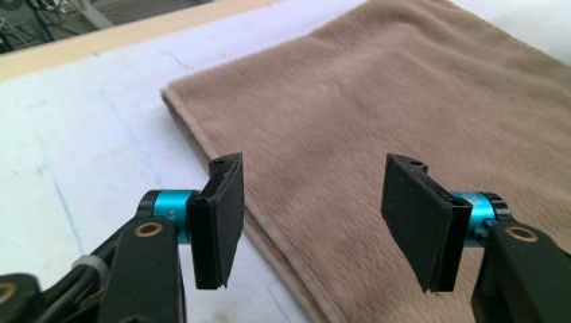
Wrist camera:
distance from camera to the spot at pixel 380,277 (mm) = 159
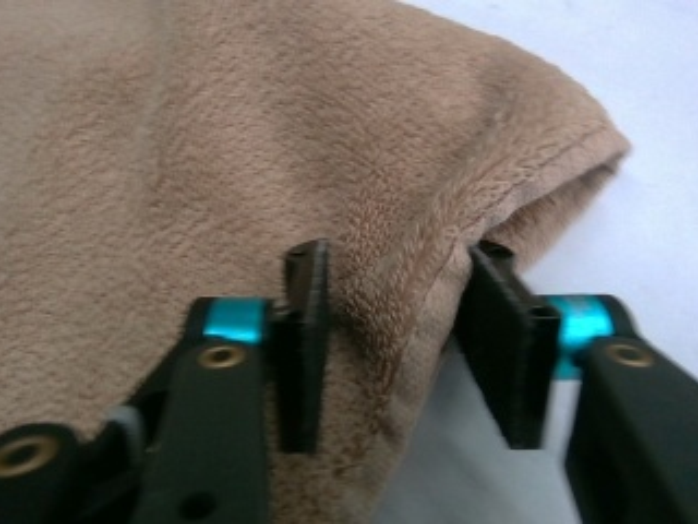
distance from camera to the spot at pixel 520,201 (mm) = 88
